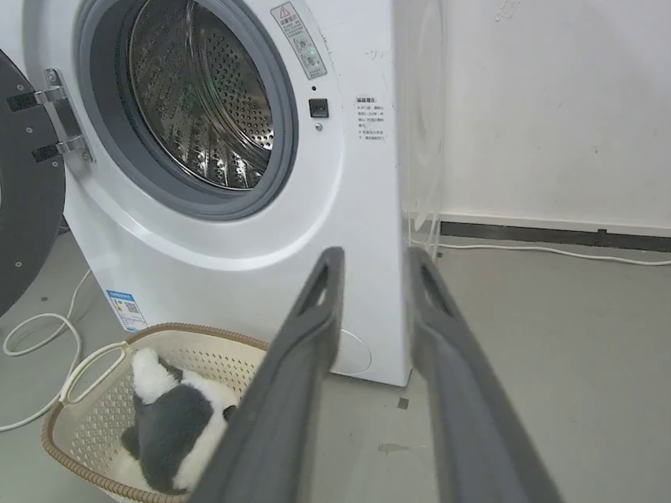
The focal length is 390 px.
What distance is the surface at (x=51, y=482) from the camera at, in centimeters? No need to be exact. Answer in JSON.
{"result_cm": 63}
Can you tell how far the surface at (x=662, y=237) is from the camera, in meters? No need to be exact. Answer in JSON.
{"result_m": 0.85}
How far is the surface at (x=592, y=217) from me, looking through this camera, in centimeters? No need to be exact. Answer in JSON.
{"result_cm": 90}
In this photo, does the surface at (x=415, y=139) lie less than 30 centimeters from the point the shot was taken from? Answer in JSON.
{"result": false}
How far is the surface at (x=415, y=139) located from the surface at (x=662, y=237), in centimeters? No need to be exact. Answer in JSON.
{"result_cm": 76}
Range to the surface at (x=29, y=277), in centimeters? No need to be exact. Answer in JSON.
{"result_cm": 59}
